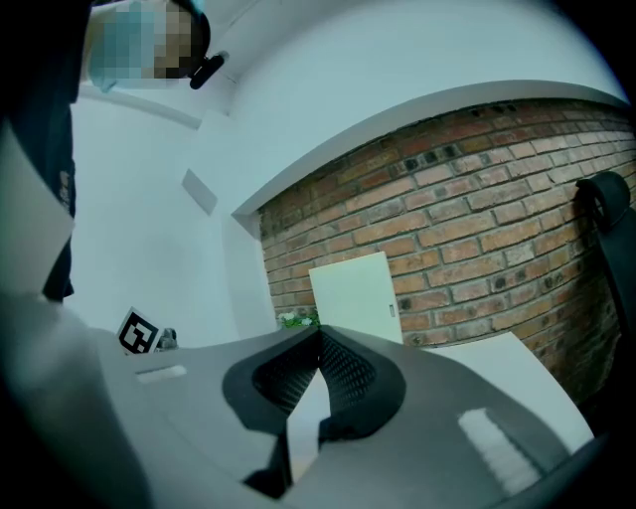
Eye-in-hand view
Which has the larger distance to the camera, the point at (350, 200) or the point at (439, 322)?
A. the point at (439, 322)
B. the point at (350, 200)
B
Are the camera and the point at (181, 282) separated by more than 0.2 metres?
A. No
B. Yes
B
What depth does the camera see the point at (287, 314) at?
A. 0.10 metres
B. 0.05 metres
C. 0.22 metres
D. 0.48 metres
D
